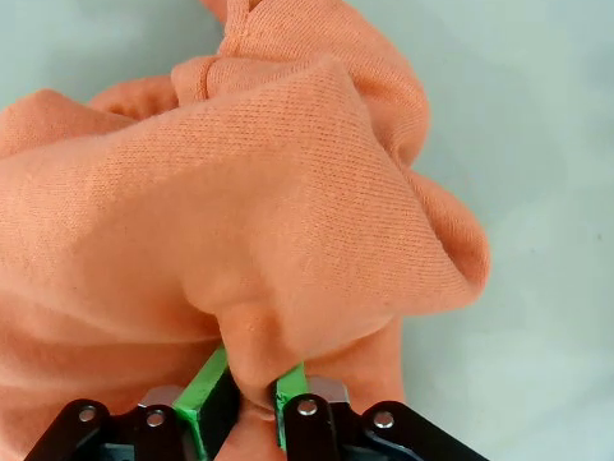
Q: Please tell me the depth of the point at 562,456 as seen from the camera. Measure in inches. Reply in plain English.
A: The distance from the camera to the point at 562,456 is 10 in.
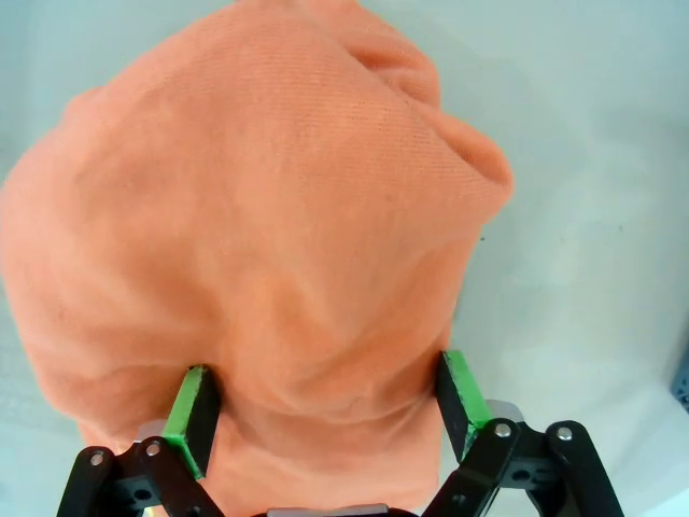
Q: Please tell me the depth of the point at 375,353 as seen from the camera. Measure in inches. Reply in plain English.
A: The distance from the camera to the point at 375,353 is 5 in.
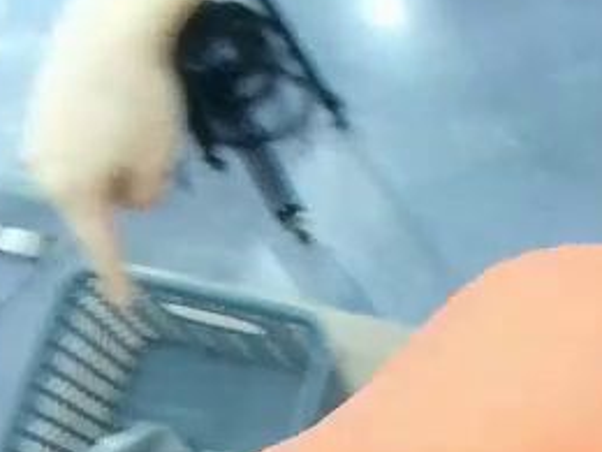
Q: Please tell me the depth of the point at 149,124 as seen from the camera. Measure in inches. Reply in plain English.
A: The distance from the camera to the point at 149,124 is 16 in.
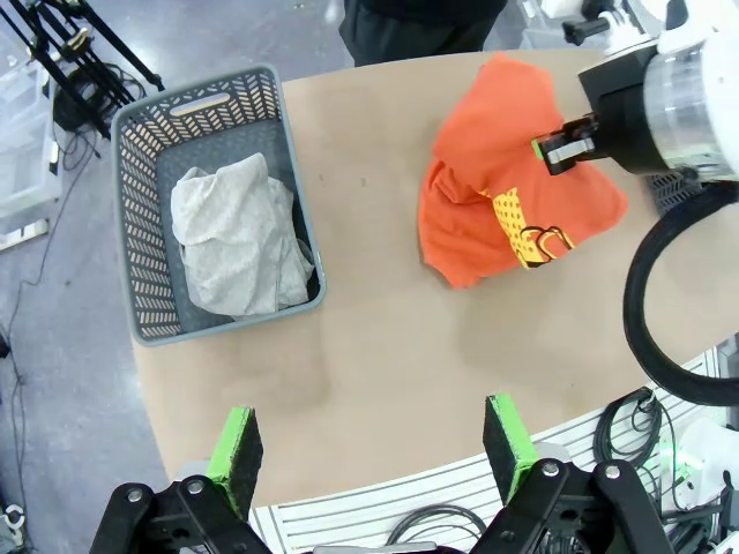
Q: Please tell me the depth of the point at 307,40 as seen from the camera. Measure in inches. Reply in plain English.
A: The distance from the camera to the point at 307,40 is 61 in.
